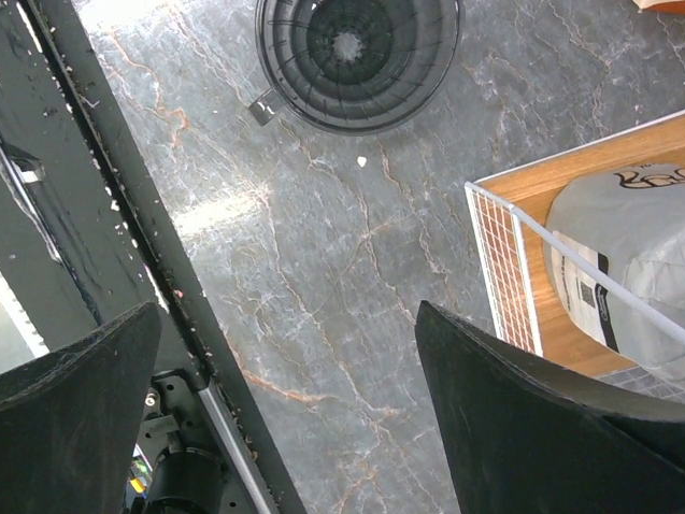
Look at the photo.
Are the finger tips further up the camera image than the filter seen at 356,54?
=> no
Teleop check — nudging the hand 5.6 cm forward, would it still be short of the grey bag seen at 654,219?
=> yes
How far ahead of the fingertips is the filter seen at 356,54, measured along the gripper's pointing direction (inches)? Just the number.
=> 8.3
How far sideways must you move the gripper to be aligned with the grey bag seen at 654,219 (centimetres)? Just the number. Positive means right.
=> 19.4
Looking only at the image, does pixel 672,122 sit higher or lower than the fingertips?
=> higher
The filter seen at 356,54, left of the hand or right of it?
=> right
